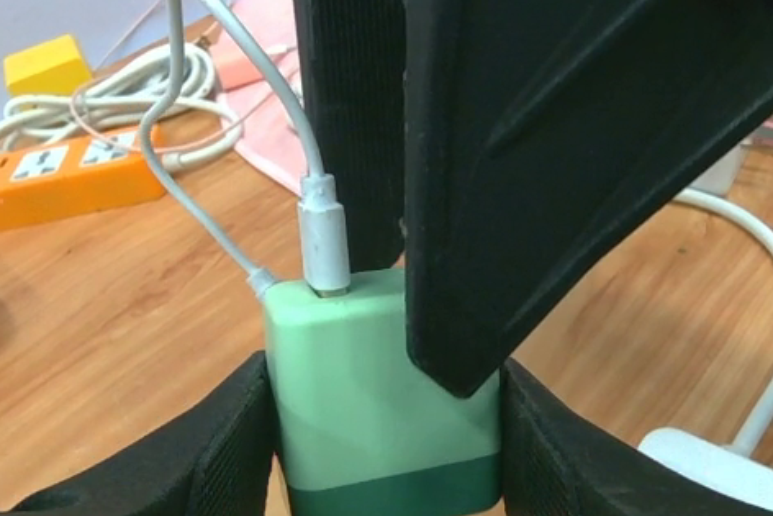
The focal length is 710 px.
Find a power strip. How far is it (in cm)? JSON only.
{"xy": [72, 177], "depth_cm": 45.5}
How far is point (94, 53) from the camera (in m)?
0.668
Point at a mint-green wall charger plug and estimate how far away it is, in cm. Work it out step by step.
Pixel: (390, 443)
Edges: (280, 418), (497, 387)
Size in the image = sqrt((497 - 280)^2 + (418 - 387)^2) = 219 px
Actual size ≈ 3.8 cm
Distance from the camera = focal length * actual size / size in the image = 710 * 3.8 / 219 = 12.3 cm
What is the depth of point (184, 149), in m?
0.508
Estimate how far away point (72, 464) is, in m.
0.316
